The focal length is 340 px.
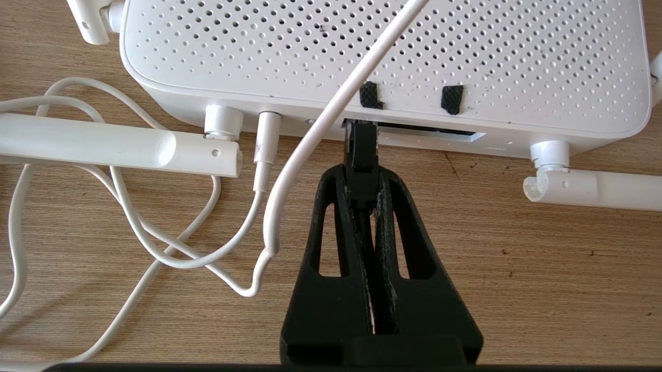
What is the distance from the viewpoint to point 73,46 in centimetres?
15.4

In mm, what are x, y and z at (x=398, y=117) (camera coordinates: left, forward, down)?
(-25, 127, -28)

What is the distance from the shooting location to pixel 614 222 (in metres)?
0.17

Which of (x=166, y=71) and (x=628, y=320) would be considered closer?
(x=166, y=71)

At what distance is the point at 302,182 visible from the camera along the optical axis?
15.5 cm

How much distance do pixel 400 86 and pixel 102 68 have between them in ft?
0.44

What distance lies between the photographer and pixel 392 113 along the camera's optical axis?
0.417 feet

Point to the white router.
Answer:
(382, 57)

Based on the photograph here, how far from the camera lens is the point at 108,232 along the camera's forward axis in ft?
0.47

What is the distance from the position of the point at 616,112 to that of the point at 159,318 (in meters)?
0.21

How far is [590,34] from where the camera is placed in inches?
5.48

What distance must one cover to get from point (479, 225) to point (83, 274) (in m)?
0.18

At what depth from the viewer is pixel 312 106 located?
0.12 metres

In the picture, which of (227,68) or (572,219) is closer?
(227,68)

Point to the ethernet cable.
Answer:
(362, 150)

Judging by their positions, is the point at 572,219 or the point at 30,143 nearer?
the point at 30,143

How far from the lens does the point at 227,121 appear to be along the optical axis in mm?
127

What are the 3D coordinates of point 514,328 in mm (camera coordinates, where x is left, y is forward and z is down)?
(-84, 156, 64)

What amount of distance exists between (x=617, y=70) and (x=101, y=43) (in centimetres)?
21.0
